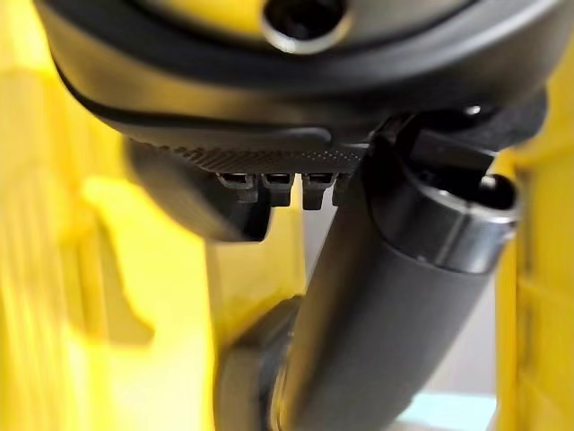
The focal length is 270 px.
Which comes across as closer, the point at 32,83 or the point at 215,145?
the point at 215,145

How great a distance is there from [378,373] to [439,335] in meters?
0.022

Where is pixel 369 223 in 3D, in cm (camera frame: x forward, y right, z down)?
(6.4, 1.6, -0.1)

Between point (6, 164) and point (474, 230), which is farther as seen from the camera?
point (6, 164)

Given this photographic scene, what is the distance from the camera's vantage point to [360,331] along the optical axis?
0.243 feet

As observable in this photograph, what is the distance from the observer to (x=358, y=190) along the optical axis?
66 millimetres

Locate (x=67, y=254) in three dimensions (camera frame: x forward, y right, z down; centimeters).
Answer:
(15.8, -13.5, 1.5)

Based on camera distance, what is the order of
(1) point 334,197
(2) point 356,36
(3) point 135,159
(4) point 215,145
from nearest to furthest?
(2) point 356,36 → (4) point 215,145 → (1) point 334,197 → (3) point 135,159

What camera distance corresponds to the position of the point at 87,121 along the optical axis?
16.4 cm

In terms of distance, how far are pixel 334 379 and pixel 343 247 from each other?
0.044 metres

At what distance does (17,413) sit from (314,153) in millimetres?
224

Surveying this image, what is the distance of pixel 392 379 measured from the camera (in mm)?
79

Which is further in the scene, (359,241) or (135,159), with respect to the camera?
(135,159)

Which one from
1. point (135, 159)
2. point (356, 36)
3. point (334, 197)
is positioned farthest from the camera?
point (135, 159)

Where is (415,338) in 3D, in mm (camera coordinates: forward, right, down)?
(71, 30, 29)

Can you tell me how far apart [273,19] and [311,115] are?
16 mm

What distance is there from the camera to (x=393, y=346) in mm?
74

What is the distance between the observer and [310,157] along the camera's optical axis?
0.232 feet

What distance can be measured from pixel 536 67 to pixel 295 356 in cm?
9.5

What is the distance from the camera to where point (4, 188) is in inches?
5.99

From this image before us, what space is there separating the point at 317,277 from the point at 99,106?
6.6 centimetres

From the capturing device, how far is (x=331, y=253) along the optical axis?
76 millimetres

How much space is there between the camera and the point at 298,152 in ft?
0.220
